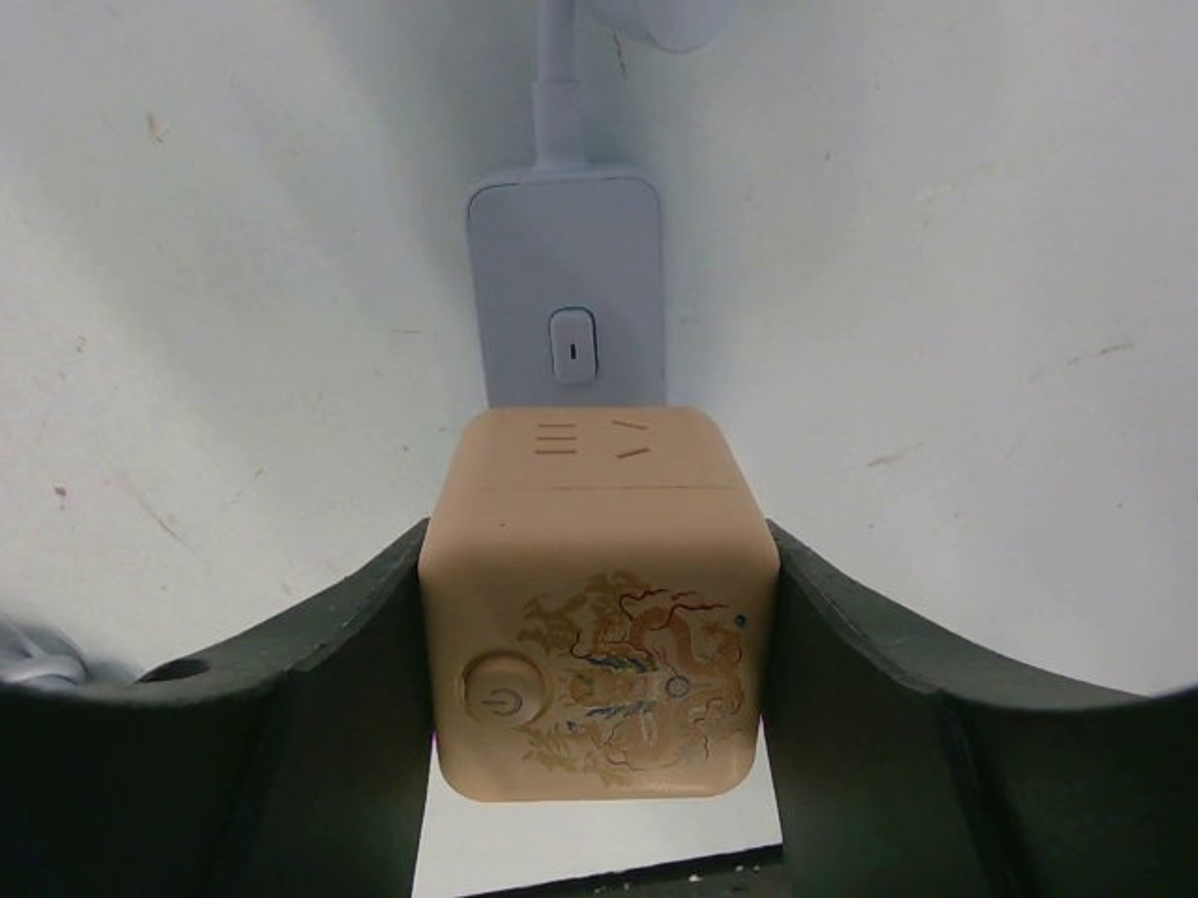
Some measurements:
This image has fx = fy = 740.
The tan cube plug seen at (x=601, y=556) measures 5 centimeters across.
